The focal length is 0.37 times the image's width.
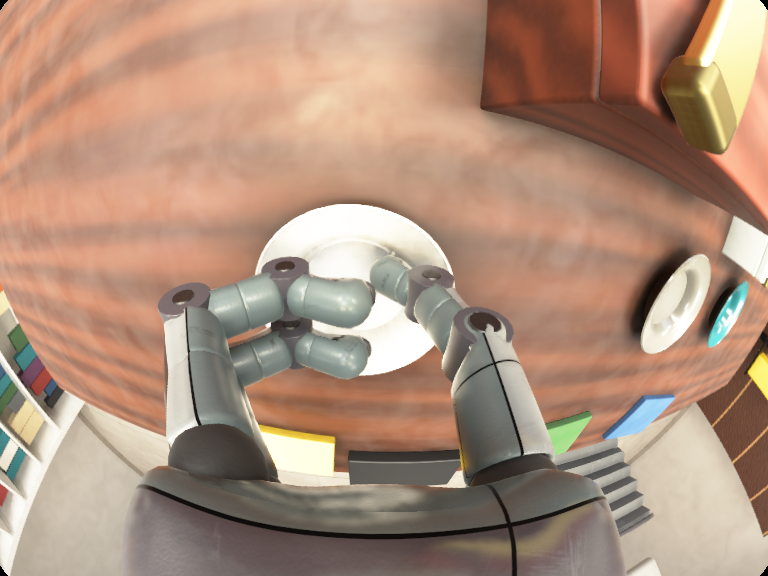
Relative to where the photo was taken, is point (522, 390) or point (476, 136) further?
point (476, 136)

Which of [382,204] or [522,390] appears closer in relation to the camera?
[522,390]

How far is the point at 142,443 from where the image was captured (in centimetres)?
210.9

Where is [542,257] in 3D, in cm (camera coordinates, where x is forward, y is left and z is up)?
(14.7, -9.1, 1.8)

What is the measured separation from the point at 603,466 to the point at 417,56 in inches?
27.07

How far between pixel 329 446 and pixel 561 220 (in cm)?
25.7

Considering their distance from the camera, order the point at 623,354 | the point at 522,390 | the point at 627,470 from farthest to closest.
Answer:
the point at 627,470
the point at 623,354
the point at 522,390

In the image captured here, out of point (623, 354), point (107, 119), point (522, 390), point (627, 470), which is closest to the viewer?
point (522, 390)

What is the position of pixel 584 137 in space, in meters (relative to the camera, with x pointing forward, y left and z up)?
(0.100, -0.096, 0.072)

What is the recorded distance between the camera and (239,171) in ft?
0.393

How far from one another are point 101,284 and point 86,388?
0.285 metres

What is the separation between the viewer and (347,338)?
9.6cm

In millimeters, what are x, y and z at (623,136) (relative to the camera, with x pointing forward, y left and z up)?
(60, -78, 49)

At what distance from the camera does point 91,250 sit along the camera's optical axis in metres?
0.135

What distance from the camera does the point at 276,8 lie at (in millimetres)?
78

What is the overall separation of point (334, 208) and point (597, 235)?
15.3cm

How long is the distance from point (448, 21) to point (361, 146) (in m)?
0.074

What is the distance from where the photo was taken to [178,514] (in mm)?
20

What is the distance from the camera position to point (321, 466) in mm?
261

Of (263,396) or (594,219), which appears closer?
(594,219)

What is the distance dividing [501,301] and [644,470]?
549.4 centimetres

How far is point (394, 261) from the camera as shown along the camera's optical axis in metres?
0.120

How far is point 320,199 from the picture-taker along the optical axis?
0.425 ft
